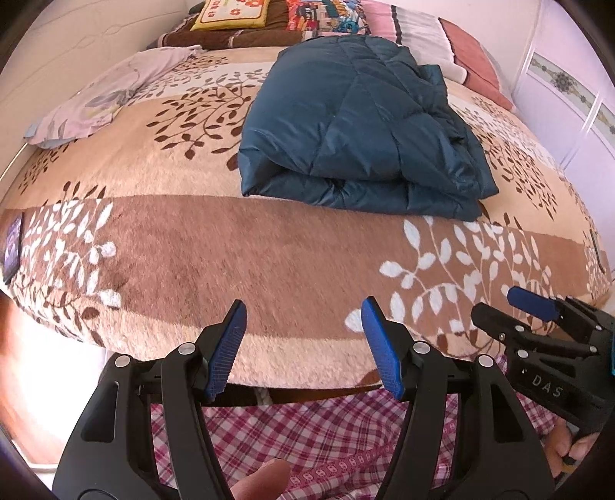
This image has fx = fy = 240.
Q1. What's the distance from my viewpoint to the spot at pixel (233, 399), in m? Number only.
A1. 0.172

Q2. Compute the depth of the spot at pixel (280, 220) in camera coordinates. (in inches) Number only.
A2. 8.8

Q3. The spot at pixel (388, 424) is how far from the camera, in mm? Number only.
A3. 164

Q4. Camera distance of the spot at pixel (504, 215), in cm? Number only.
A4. 25.9

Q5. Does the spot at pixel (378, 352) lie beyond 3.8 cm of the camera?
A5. yes

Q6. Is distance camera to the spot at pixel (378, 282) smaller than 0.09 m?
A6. no

